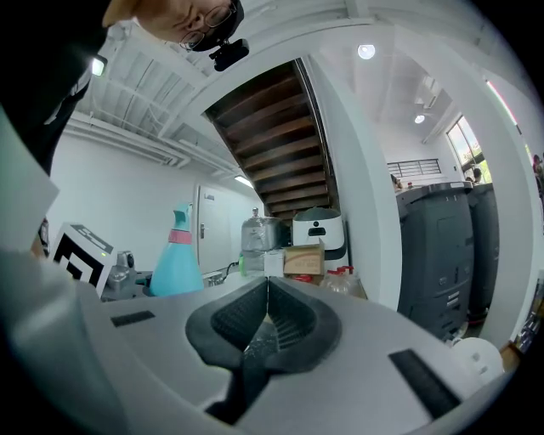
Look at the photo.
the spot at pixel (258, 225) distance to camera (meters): 1.60
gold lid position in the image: No gold lid in view
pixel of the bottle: (176, 263)
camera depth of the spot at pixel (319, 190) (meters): 2.07
